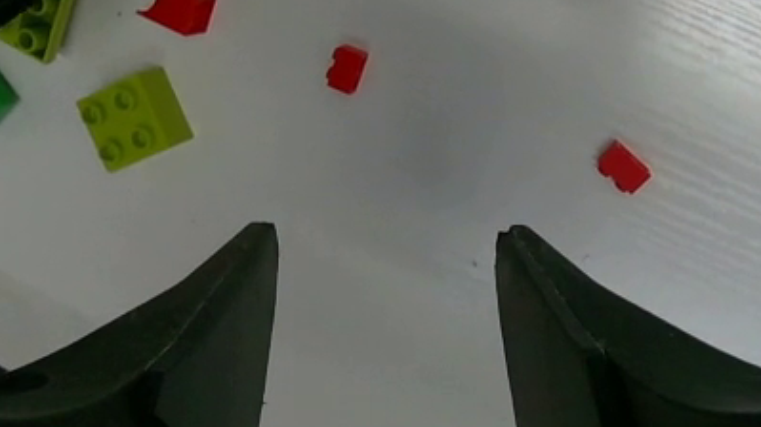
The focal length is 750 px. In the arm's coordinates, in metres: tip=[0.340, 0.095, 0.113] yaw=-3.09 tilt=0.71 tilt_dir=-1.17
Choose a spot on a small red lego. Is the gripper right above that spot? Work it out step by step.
Small red lego: at (184, 6)
Where the gripper would land: (489, 120)
Offset right in the image ≈ -0.112 m
Offset up in the image ≈ 0.040 m
Image right, in the arm's axes = (cos(yaw), sin(yaw)) = (cos(-3.09), sin(-3.09)) = (-0.999, -0.052)
Image up, in the arm's axes = (-sin(yaw), cos(yaw)) = (0.052, -0.999)
Move = offset right * image right + offset up * image up = -0.112 * (-0.999, -0.052) + 0.040 * (0.052, -0.999) = (0.114, -0.034) m
New position = tip + move = (0.340, 0.095) + (0.114, -0.034) = (0.454, 0.061) m
Distance to move = sqrt(0.114^2 + (-0.034)^2) = 0.119 m
Lined up (within 0.02 m)? 0.119 >= 0.02, so no
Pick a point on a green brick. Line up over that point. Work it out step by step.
Green brick: at (132, 119)
Where the gripper would land: (489, 120)
Offset right in the image ≈ -0.134 m
Offset up in the image ≈ -0.003 m
Image right, in the arm's axes = (cos(yaw), sin(yaw)) = (cos(-3.09), sin(-3.09)) = (-0.999, -0.052)
Image up, in the arm's axes = (-sin(yaw), cos(yaw)) = (0.052, -0.999)
Move = offset right * image right + offset up * image up = -0.134 * (-0.999, -0.052) + (-0.003) * (0.052, -0.999) = (0.134, 0.010) m
New position = tip + move = (0.340, 0.095) + (0.134, 0.010) = (0.474, 0.105) m
Distance to move = sqrt(0.134^2 + 0.010^2) = 0.134 m
Lined up to begin with (within 0.02 m)? 0.134 >= 0.02, so no
